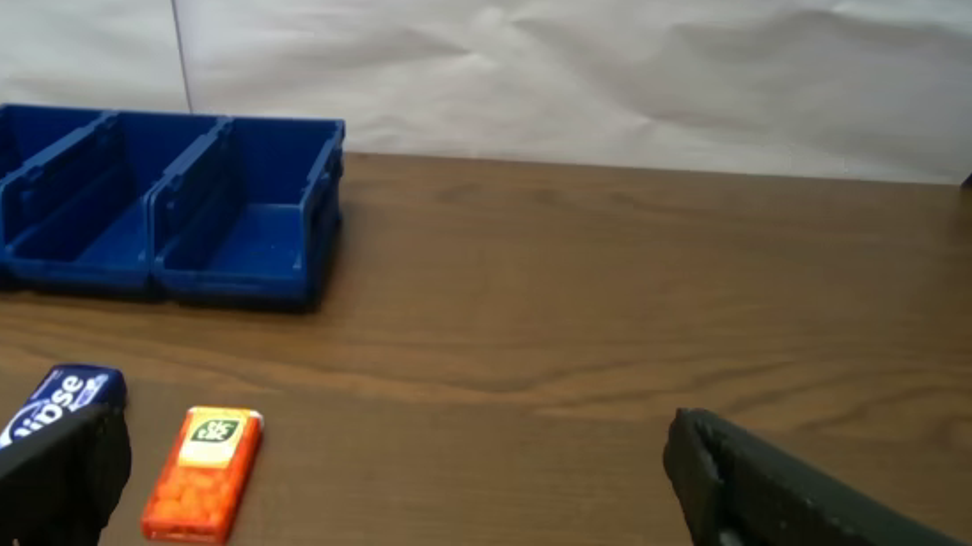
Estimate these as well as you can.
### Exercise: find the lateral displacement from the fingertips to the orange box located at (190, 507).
Left by 9.4 cm.

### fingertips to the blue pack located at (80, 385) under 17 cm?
No.

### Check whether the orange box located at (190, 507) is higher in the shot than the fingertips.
No.

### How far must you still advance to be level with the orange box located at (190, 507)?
9.0 cm.

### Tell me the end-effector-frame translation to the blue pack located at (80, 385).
Left by 16.9 cm, down by 13.6 cm and forward by 14.8 cm.

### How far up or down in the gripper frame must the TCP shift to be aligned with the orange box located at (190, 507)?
Down by 15.1 cm.

